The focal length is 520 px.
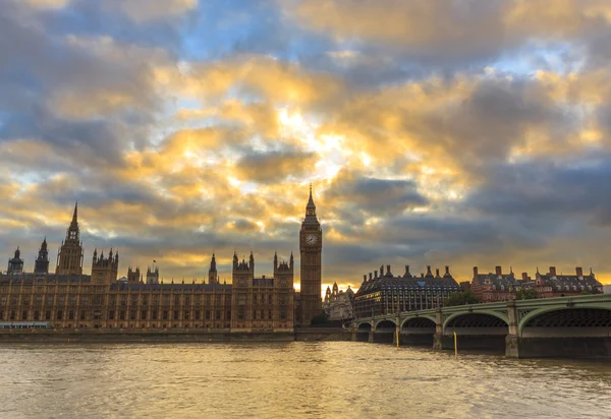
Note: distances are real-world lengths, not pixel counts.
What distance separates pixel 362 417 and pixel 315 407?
4.12 metres

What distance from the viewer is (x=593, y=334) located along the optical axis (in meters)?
69.7

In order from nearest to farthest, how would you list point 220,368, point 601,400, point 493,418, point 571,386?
point 493,418, point 601,400, point 571,386, point 220,368

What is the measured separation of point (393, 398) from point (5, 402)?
24.8 meters

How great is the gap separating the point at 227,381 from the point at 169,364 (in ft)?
65.6

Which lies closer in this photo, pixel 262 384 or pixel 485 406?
pixel 485 406

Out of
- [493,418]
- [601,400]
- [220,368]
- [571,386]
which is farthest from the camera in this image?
[220,368]

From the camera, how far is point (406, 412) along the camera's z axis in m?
28.9

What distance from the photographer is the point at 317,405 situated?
31.7m

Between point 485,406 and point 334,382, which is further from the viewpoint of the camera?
point 334,382

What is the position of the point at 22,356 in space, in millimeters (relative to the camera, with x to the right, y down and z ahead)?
(-41098, 21401, 75438)

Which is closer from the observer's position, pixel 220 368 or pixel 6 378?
pixel 6 378

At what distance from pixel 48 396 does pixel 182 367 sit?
22.0 m

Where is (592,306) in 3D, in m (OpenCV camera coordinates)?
(29.76, 10.10, 53.84)

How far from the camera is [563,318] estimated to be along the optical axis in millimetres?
67125

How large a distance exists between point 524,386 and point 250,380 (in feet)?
71.6

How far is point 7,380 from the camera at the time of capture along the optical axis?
145ft

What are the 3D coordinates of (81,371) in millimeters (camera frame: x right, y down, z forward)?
(-22274, 16185, 51688)

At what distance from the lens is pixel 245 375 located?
4803 cm

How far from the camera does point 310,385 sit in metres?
40.9

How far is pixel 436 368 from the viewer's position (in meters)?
55.2

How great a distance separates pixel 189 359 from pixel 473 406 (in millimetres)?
45840

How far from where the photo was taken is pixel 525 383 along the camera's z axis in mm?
40750
